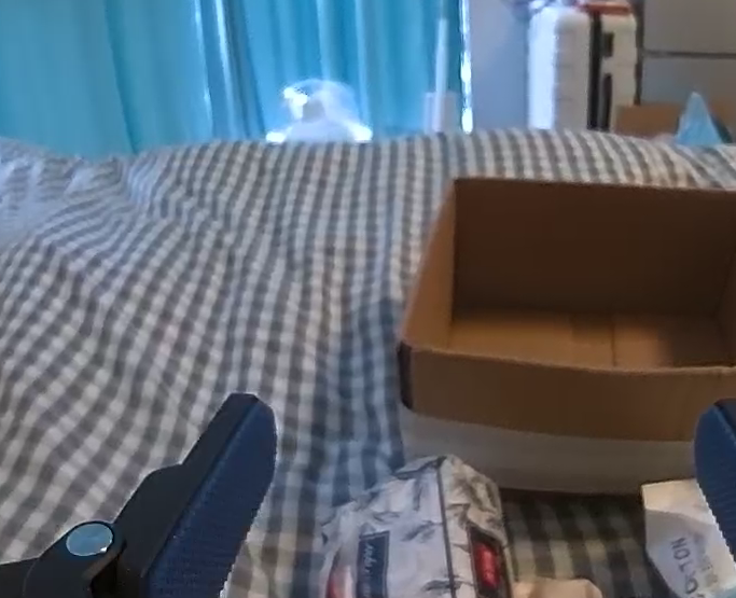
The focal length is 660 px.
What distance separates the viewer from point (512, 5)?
2111 millimetres

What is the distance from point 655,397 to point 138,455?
0.276m

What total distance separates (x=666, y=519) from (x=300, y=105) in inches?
76.27

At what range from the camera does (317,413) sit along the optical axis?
16.84 inches

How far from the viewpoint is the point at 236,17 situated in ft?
7.391

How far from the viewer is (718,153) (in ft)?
2.173

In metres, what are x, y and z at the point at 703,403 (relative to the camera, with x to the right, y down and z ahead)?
(0.154, 0.052, 0.280)

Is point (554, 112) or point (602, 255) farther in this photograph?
point (554, 112)

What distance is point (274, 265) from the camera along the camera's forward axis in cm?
55.6

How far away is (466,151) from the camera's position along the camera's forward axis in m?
0.665

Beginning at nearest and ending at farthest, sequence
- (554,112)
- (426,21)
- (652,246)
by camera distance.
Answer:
(652,246)
(554,112)
(426,21)

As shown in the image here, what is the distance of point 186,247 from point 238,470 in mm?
490

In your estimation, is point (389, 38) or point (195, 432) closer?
point (195, 432)

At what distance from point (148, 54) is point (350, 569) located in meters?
1.853

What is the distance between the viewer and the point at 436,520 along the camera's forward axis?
0.266 metres

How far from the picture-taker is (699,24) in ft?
5.642

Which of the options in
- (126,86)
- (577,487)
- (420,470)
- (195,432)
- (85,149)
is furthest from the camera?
(126,86)

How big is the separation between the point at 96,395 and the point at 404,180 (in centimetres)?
38.0

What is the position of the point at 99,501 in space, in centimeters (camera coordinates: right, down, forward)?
(-13.7, 10.2, 30.5)

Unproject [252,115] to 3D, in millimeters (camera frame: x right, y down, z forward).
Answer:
(-453, -685, 2449)

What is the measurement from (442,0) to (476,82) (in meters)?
0.329

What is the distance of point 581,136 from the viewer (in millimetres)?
663

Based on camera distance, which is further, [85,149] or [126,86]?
[126,86]
